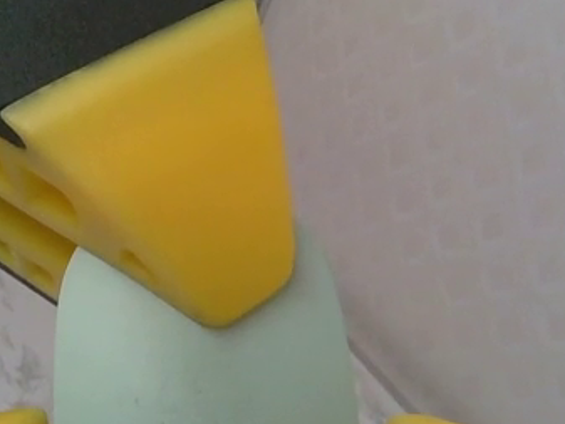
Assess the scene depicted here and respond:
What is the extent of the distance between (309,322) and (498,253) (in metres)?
0.568

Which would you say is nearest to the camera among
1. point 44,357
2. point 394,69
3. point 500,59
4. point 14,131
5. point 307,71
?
point 14,131

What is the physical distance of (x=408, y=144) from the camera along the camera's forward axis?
698mm

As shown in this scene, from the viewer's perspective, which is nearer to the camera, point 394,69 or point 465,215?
point 465,215

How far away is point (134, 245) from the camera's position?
7.7 cm

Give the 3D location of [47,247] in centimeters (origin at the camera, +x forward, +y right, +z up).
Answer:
(11.4, -4.2, -0.6)

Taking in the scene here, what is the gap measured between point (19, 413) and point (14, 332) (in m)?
0.490

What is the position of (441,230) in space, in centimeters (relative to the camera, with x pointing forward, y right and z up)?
(67.0, 15.5, -1.8)

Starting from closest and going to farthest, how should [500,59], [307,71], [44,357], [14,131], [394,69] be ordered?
[14,131] < [44,357] < [500,59] < [394,69] < [307,71]

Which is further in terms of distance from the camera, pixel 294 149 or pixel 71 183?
pixel 294 149

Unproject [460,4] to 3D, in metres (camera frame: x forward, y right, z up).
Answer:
(0.651, 0.170, 0.201)

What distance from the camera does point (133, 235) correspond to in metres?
0.075

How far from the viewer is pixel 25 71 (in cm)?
7.2

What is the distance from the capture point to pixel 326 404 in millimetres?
90

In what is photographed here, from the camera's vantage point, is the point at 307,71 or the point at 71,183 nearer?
the point at 71,183

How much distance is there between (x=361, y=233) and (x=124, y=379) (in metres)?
0.675

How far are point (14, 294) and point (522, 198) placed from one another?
45.9 centimetres

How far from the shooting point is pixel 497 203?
2.052ft

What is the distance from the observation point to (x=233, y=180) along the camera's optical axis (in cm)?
7.9

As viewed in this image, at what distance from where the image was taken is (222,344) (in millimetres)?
86

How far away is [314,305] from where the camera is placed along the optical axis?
0.092 metres

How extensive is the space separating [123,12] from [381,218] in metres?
0.661
